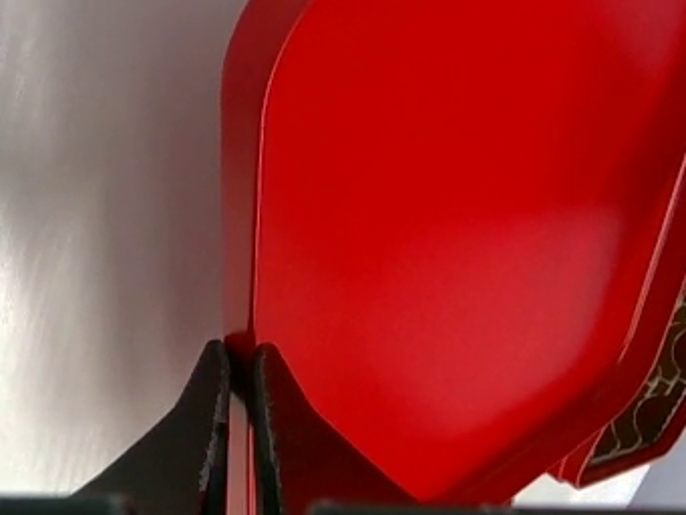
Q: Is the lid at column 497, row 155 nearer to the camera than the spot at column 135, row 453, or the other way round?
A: spot at column 135, row 453
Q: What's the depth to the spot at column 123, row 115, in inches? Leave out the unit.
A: 6.5
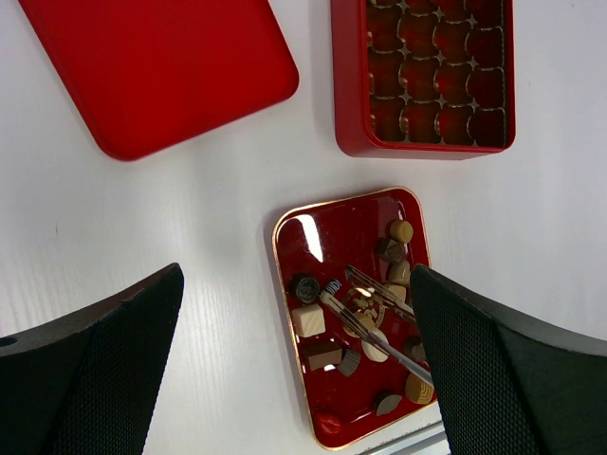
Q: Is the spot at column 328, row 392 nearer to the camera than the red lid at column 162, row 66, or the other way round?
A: red lid at column 162, row 66
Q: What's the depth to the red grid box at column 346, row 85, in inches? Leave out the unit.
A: 13.6
